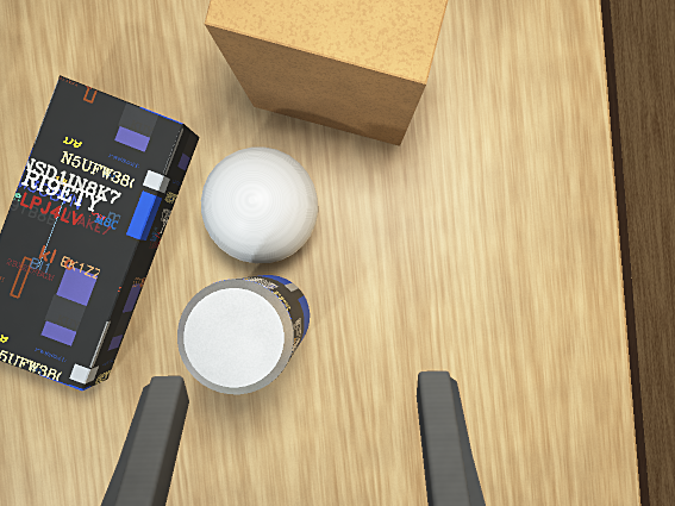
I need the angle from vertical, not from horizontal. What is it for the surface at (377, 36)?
approx. 90°
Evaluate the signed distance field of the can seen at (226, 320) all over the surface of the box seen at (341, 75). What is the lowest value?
approx. 10.2 cm
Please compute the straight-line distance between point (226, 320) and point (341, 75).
approx. 12.4 cm
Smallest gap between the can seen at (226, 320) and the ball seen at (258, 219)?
approx. 0.7 cm
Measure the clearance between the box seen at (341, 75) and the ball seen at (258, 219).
approx. 2.8 cm
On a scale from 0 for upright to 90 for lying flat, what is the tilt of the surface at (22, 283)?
approx. 90°
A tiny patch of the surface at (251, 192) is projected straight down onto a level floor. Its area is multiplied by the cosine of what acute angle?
approx. 8°
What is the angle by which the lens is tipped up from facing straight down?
approx. 1°
